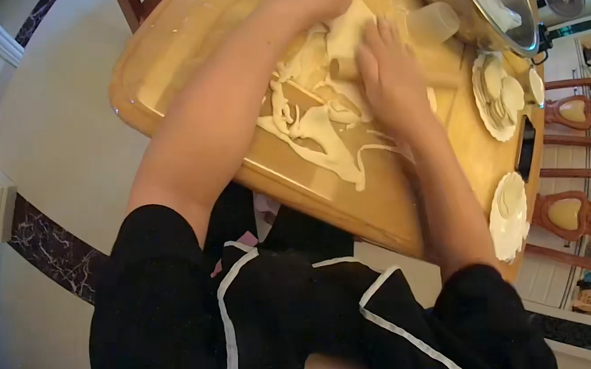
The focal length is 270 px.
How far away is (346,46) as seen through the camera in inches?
12.20

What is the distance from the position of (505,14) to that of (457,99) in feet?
0.589

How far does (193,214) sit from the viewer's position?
0.729 ft

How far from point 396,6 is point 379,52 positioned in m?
0.150

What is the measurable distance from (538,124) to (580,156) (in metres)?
0.933

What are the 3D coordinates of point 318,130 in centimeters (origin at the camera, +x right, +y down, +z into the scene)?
(2.5, -6.0, 29.7)

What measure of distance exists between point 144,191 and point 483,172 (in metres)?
0.524

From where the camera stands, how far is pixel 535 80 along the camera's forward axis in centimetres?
43.0

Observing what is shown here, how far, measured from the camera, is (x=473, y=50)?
398 millimetres

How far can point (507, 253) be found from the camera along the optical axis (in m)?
0.443

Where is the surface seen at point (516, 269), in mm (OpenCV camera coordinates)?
(561, 237, 513)

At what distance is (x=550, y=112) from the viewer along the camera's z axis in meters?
1.003

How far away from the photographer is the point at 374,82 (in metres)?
0.277

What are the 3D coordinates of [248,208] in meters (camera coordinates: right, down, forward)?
(-0.108, 0.054, 0.620)

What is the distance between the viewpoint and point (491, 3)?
261mm

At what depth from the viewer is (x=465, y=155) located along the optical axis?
40.2 centimetres
